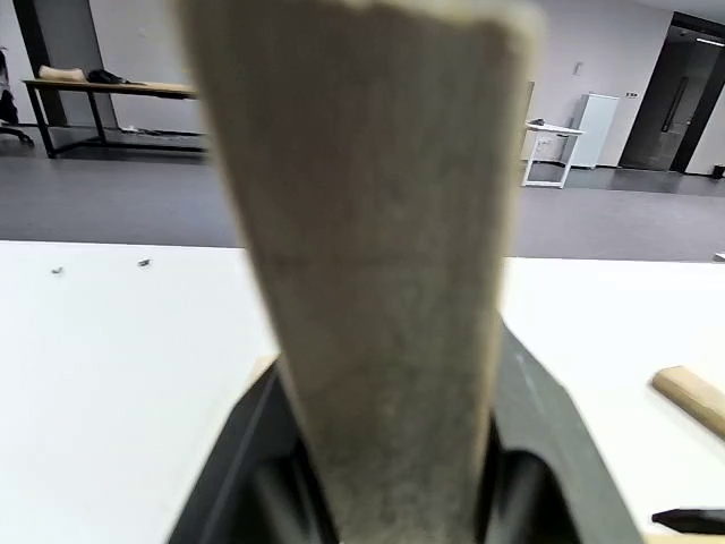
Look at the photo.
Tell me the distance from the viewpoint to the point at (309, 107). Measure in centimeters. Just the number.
4
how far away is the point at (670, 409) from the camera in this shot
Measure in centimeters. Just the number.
32
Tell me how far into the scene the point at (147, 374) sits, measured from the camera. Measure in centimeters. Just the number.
29
